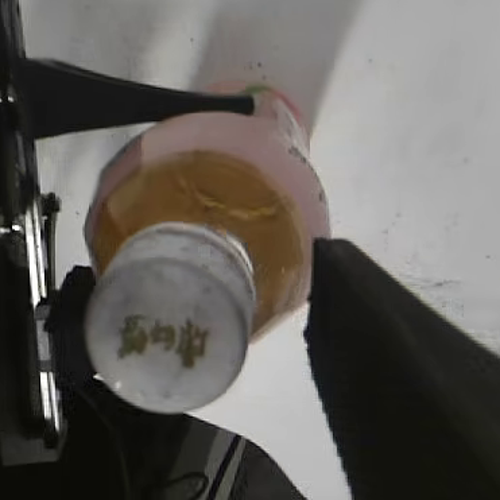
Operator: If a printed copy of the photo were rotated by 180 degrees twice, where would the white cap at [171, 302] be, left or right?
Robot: left
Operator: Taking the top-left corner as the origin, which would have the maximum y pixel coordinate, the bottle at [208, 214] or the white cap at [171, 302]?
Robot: the white cap
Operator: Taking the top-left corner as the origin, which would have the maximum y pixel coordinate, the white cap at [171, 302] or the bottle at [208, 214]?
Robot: the white cap
